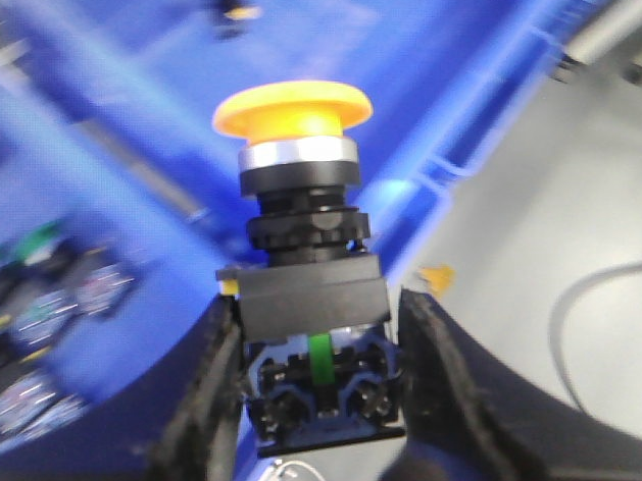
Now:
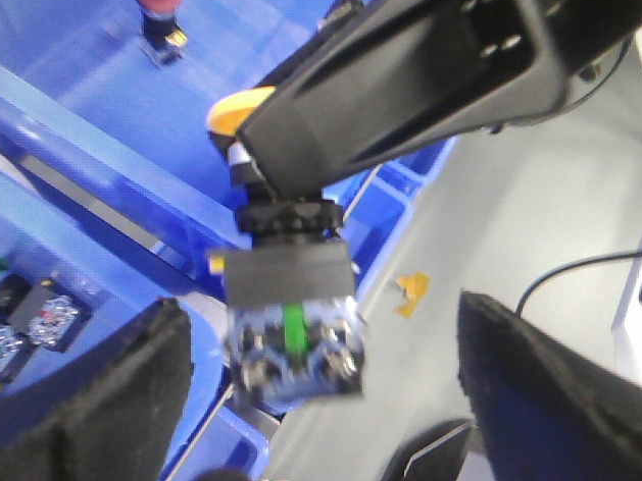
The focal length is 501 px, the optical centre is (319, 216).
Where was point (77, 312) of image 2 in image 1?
[125, 282]
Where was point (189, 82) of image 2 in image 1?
[247, 58]
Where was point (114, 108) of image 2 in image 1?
[172, 79]
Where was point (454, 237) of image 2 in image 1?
[486, 236]
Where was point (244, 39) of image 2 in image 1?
[306, 18]
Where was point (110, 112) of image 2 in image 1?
[168, 83]
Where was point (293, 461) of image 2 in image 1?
hidden
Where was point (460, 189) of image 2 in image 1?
[497, 187]
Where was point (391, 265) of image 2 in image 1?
[418, 257]
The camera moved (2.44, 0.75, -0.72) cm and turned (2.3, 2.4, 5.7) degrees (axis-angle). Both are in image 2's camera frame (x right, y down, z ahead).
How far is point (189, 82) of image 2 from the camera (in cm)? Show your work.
Same point in image 1: (247, 58)
Lens distortion: small
With the camera's turn undone = (247, 58) rotated by (-2.3, -2.4, -5.7) degrees = (212, 88)
Disparity in x = 212 - 189 = 23 px
Pixels from centre = 212 - 319 = -107 px
Depth = (focal length * move right - pixels from centre * move ahead) / disparity = (501 * 2.44 - (-107) * (-0.72)) / 23 = (1222.44 - 77.04) / 23 = 1145.4 / 23 = 49.8 cm
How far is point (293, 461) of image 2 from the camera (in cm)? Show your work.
Same point in image 1: hidden, so can't triangulate
Depth: about 106.0 cm
